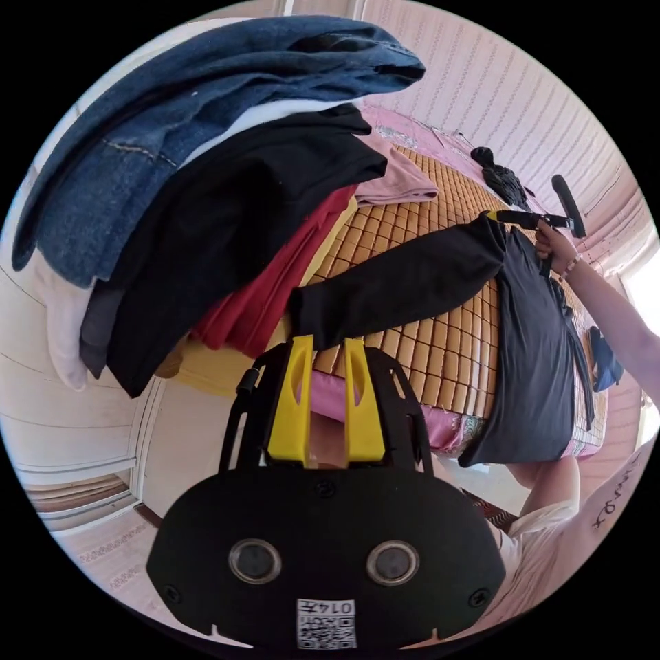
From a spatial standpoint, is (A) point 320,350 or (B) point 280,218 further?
(A) point 320,350

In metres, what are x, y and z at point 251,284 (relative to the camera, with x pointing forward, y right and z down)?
(0.161, -0.073, -0.047)

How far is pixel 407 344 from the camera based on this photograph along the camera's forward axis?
274 mm

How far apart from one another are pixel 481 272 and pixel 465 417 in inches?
11.59

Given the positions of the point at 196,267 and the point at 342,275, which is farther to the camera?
the point at 342,275

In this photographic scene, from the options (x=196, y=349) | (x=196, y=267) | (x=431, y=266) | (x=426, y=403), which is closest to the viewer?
(x=196, y=267)

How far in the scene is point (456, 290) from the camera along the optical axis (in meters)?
0.303

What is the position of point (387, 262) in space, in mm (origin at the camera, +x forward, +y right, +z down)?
(304, 91, -124)

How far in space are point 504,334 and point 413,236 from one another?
10.54 inches

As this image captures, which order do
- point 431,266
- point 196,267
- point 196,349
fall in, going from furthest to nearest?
point 431,266 > point 196,349 > point 196,267

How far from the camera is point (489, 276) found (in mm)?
322

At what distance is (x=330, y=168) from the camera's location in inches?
4.71

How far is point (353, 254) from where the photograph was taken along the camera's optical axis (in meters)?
0.311

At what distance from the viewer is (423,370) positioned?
26.4 centimetres

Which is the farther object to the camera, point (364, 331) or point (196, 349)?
point (364, 331)

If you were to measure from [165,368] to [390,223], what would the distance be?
0.426m

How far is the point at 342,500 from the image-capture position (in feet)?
0.140

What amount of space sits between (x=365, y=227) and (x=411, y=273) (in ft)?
0.418

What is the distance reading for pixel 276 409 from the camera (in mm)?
74

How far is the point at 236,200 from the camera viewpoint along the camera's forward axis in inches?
3.49

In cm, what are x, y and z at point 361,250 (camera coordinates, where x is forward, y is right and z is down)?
(31.4, 4.9, -14.9)

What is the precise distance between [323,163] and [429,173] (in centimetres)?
65.5

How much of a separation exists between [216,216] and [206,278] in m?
0.043
